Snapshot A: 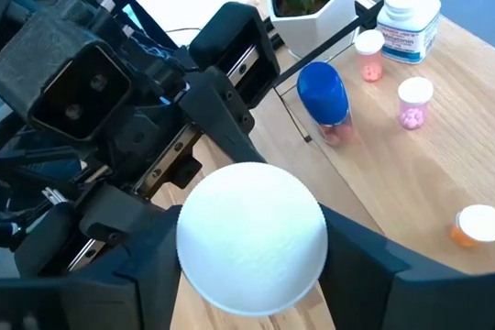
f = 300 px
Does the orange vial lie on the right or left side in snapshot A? Right
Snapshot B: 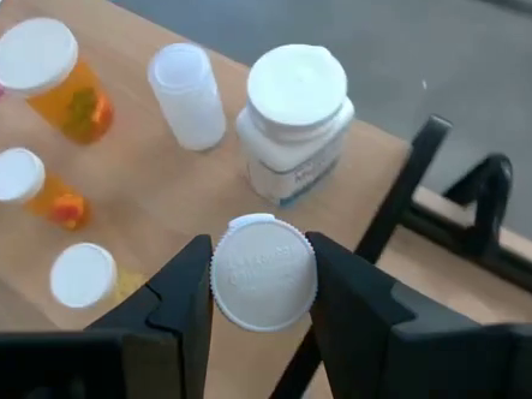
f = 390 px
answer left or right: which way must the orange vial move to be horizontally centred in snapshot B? Right
